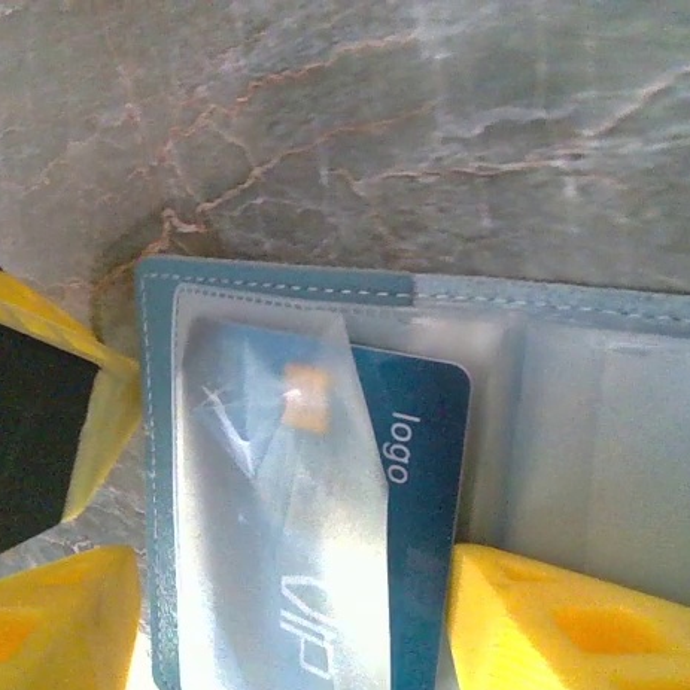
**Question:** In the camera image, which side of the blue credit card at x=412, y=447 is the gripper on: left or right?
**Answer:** left

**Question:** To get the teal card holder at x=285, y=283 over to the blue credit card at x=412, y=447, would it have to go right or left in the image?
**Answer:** right

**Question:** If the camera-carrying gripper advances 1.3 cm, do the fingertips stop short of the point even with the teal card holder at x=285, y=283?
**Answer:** Yes

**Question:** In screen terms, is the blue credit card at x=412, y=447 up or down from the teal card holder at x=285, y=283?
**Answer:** down

